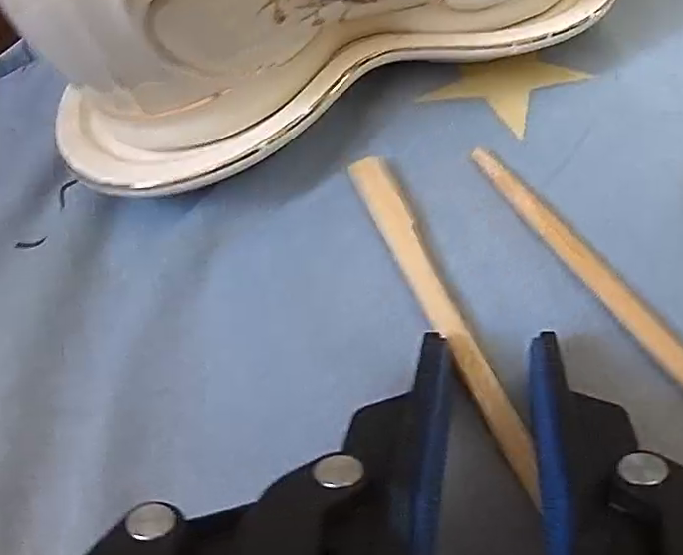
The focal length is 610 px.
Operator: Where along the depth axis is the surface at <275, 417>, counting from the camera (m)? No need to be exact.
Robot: Roughly 0.13 metres
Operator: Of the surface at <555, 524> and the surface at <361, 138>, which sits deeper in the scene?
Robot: The surface at <361, 138>
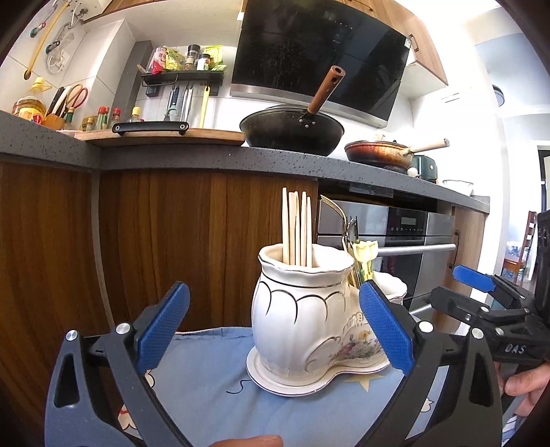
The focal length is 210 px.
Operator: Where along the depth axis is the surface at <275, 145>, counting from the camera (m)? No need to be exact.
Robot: Roughly 0.61 metres
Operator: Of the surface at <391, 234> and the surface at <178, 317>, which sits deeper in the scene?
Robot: The surface at <391, 234>
